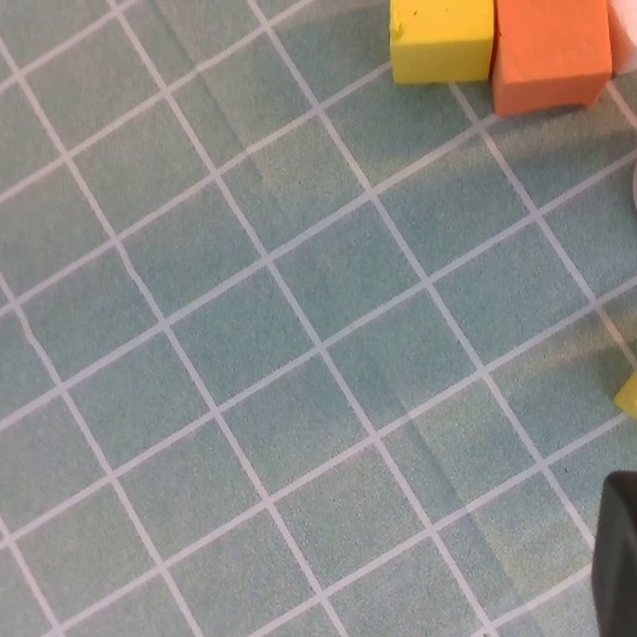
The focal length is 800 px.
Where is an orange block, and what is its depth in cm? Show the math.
Position in the image: (554, 43)
Edges: (496, 57), (611, 57)
Apparent size = 611 - 496 = 115 px
Physical size ≈ 3.8 cm
Depth = focal length * physical size / apparent size = 800 * 3.8 / 115 = 26.4 cm
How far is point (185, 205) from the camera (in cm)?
33.0
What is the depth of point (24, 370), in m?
0.327
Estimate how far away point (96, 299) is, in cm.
32.8
